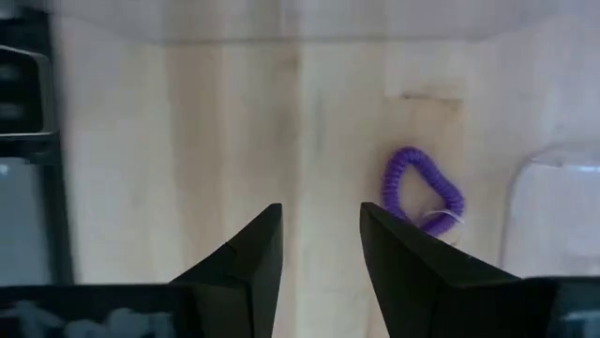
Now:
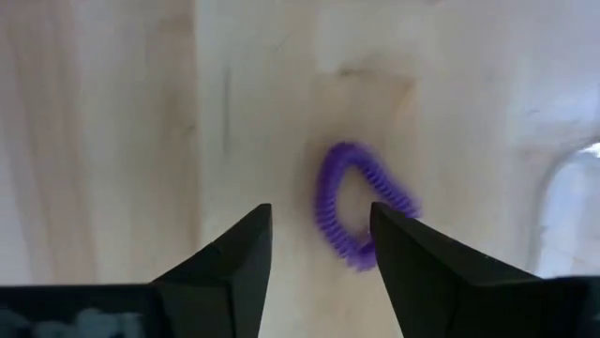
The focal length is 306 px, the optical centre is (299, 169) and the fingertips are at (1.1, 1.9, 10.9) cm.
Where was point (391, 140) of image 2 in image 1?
[441, 146]
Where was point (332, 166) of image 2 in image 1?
[395, 165]
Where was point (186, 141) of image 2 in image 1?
[290, 145]
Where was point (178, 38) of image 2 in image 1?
[288, 75]
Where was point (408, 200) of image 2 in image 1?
[454, 192]
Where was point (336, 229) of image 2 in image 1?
[397, 213]
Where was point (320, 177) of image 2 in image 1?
[385, 173]
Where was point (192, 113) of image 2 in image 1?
[295, 126]
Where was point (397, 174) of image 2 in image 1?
[446, 171]
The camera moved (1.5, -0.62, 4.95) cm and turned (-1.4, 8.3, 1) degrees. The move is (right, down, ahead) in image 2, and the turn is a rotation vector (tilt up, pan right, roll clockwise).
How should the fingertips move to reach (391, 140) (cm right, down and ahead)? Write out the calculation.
In image 1: (441, 146)
Lens distortion: small
With the camera's turn undone = (441, 146) rotated by (1.4, -8.3, -1) degrees = (390, 138)
Shift in y = 138 - 140 = -2 px, too small to triangulate
Depth by eye: about 13.1 cm
Right of the camera = (x - centre x) * depth / focal length = (391 - 299) * 13.1 / 306 = 3.9 cm
Down from the camera = (y - centre y) * depth / focal length = (140 - 169) * 13.1 / 306 = -1.2 cm
From the fingertips = (right, down, depth) - fingertips = (3.9, -1.2, 13.1) - (1.1, 1.9, 10.9) = (2.8, -3.1, 2.2) cm
Between the fingers? no
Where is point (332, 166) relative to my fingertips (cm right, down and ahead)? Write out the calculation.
In image 1: (395, 165)
Lens distortion: small
With the camera's turn undone = (395, 165) rotated by (1.4, -8.3, -1) degrees = (348, 157)
Shift in x = 348 - 332 = 16 px
Pixels from centre = 348 - 299 = 49 px
Depth = (focal length * move right - pixels from centre * move ahead) / shift = (306 * 1.5 - 49 * 4.95) / 16 = (459 - 242.55) / 16 = 216.45 / 16 = 13.5 cm
Right of the camera = (x - centre x) * depth / focal length = (332 - 299) * 13.5 / 306 = 1.5 cm
Down from the camera = (y - centre y) * depth / focal length = (166 - 169) * 13.5 / 306 = -0.1 cm
From the fingertips = (right, down, depth) - fingertips = (1.5, -0.1, 13.5) - (1.1, 1.9, 10.9) = (0.4, -2.0, 2.6) cm
Between the fingers? no
